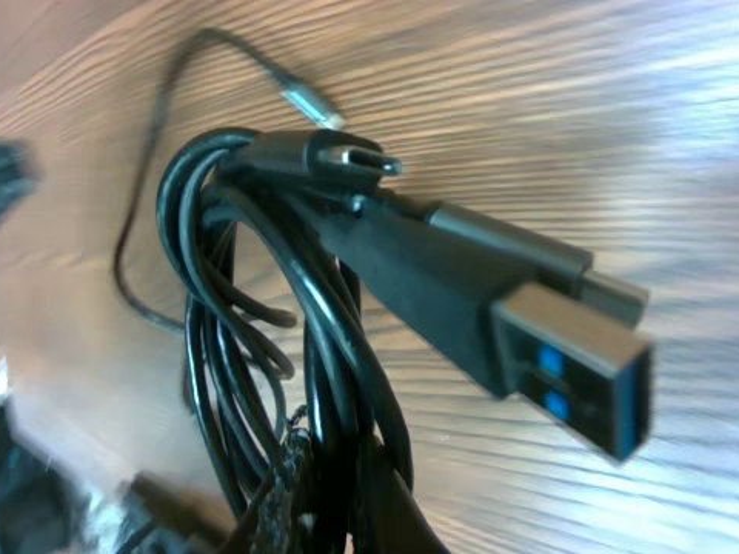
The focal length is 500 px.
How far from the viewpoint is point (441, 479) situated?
227mm

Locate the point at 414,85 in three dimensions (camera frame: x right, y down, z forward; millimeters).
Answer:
(18, -76, 198)

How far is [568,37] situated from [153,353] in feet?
1.158

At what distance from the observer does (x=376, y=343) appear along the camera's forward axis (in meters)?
0.237

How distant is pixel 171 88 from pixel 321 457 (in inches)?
11.42

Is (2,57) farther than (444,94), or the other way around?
(2,57)

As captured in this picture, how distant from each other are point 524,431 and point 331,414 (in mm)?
134

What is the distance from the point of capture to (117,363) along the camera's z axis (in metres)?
0.436

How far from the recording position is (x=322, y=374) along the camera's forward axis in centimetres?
9.0

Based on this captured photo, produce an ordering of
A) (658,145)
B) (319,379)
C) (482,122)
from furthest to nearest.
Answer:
(482,122)
(658,145)
(319,379)

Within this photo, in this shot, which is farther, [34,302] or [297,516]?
[34,302]

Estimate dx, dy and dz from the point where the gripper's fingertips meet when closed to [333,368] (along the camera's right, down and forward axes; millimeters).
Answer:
(-2, -18, -6)

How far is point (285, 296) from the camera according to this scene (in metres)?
0.269

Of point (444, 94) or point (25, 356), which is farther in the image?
point (25, 356)

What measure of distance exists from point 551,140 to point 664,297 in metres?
0.062

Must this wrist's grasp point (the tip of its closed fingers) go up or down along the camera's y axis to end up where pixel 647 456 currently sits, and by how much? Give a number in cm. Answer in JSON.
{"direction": "down", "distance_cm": 2.6}

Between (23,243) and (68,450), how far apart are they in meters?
0.249

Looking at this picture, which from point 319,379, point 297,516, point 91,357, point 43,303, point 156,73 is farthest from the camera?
point 43,303

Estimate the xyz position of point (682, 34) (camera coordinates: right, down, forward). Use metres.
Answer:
(0.088, -0.068, 0.143)

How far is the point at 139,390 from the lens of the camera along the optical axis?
41.7 cm

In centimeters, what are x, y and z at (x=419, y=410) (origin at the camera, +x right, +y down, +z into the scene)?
(2.2, 6.0, 22.8)

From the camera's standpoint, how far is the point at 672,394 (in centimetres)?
16.2

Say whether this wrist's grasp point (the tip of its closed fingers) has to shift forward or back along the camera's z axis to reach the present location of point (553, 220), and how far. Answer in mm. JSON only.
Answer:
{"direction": "forward", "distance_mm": 80}

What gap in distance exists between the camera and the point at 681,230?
0.152 m

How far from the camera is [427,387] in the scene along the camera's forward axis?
0.730 feet

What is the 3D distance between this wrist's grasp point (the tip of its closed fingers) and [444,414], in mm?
133

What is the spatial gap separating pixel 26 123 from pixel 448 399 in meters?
0.493
